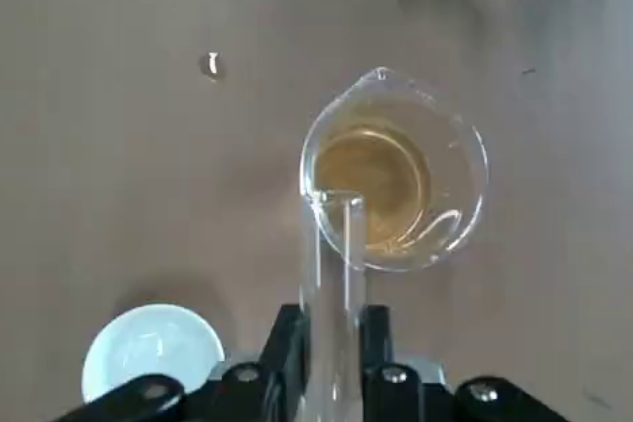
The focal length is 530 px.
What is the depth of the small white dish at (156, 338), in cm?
24.9
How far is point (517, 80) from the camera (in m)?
0.335
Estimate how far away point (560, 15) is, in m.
0.346
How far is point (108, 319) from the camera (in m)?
0.276
